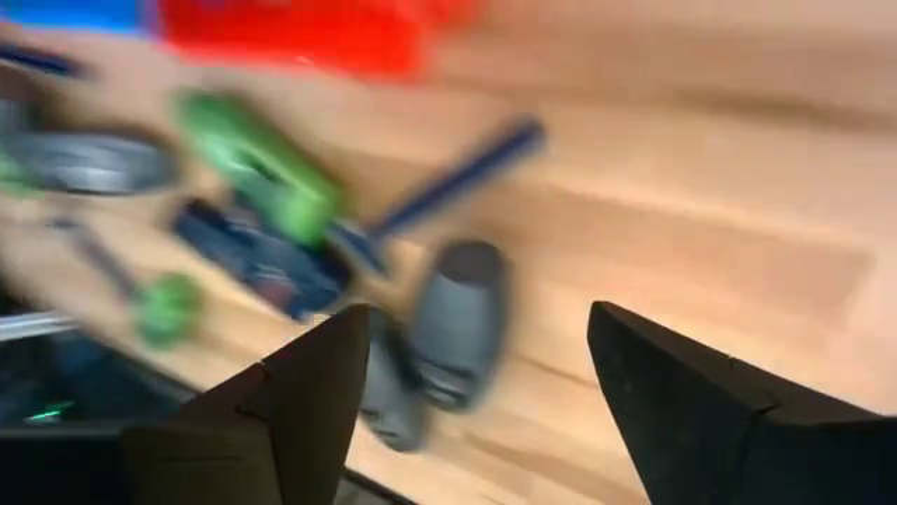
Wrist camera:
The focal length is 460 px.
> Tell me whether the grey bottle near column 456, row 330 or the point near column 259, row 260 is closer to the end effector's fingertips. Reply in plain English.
Pretty sure it's the grey bottle.
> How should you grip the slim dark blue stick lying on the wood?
Gently, across its middle
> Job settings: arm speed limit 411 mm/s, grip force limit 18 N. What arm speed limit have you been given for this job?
411 mm/s
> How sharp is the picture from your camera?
It is quite blurry, so fine details on the objects are hard to make out.
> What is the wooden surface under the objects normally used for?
It is normally used as a flat surface to put things on or work at.
